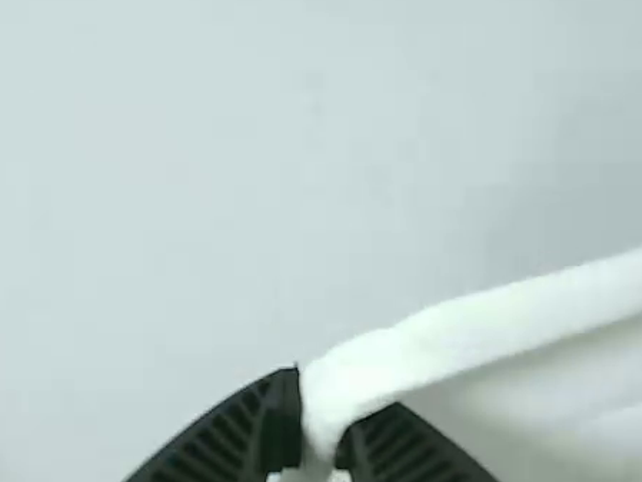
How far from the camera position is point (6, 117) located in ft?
1.185

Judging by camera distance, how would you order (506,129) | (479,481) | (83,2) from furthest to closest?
(506,129) > (83,2) > (479,481)

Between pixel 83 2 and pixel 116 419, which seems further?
pixel 116 419

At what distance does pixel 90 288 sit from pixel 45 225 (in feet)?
0.153

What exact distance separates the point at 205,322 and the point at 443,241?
164 mm

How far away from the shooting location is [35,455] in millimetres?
466

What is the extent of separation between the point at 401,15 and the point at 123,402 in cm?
30.9

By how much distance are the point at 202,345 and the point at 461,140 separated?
0.697ft

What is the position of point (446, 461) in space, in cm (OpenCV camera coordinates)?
(2.0, 3.4, 9.8)

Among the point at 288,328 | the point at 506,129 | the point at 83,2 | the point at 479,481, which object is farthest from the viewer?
the point at 288,328

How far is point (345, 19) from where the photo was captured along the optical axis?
1.110 ft

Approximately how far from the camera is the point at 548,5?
0.339 m

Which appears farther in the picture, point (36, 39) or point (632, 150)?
point (632, 150)

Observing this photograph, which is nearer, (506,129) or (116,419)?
(506,129)

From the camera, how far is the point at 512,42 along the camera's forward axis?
348 mm

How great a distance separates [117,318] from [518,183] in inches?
10.44

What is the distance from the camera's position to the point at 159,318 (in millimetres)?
419

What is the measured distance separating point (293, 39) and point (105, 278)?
0.184 m

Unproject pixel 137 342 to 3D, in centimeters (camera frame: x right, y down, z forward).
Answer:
(-12.0, 6.7, 42.6)

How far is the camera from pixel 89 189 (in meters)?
0.376

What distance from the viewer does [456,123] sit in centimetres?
36.9

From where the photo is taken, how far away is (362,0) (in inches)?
13.21

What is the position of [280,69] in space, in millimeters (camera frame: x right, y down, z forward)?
(-21, -90, 349)
